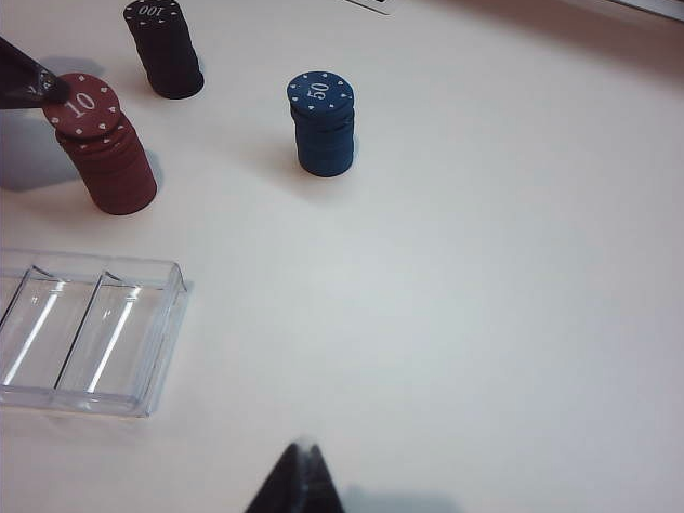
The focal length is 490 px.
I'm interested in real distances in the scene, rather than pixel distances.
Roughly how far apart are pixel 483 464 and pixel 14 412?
8.96 inches

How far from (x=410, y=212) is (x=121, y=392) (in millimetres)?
197

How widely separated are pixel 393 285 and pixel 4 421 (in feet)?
0.686

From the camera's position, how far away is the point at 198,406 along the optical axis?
0.246m

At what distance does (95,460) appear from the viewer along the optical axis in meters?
0.231

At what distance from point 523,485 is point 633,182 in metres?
0.230

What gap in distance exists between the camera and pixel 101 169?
0.929 ft

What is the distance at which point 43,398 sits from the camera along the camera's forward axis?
245 millimetres

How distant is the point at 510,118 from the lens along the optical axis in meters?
0.380

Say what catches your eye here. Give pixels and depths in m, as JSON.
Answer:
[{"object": "chip", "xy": [82, 101], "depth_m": 0.278}]

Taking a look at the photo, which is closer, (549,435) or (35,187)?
(549,435)

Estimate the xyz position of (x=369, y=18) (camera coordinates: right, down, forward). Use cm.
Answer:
(2.6, -21.9, 45.5)

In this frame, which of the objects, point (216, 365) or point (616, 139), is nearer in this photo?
point (216, 365)

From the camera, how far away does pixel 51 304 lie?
0.276m

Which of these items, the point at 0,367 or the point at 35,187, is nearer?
the point at 0,367

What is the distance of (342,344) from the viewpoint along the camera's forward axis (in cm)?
26.7

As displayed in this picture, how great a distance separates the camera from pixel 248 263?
0.296m

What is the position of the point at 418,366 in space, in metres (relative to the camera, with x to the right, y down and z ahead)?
(0.041, 0.058, 0.262)
